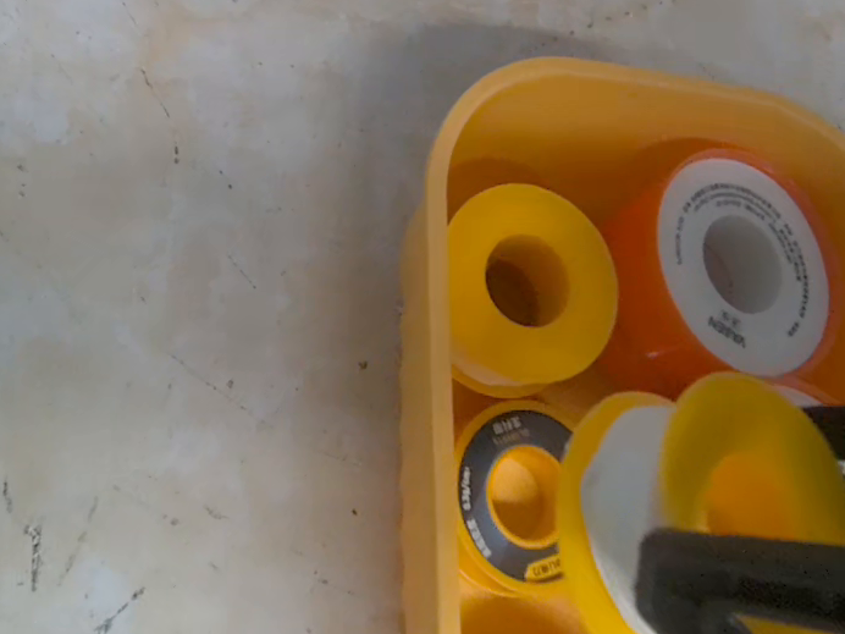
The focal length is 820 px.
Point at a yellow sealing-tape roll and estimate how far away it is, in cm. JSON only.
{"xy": [534, 285], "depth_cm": 26.3}
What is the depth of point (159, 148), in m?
0.28
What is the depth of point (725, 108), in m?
0.27
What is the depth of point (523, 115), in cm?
26.0
